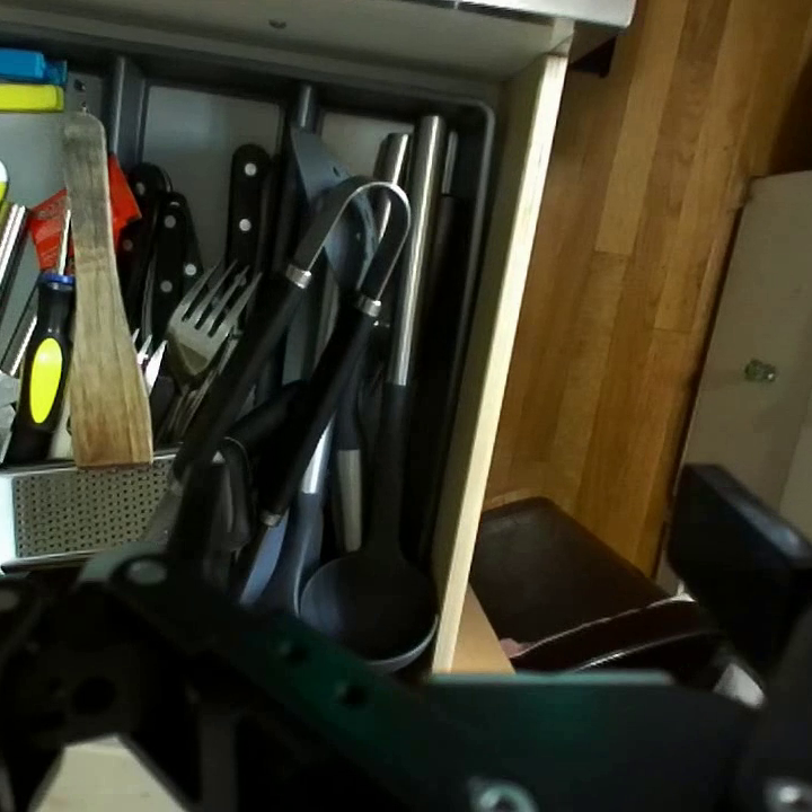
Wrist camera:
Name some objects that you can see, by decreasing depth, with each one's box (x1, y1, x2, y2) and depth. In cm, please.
- metal fork: [166, 264, 259, 385]; 50.3 cm
- black ladle: [300, 385, 438, 672]; 49.7 cm
- wooden spatula: [63, 113, 153, 468]; 49.5 cm
- yellow screwdriver: [25, 273, 74, 431]; 48.7 cm
- black tongs: [148, 177, 411, 541]; 43.4 cm

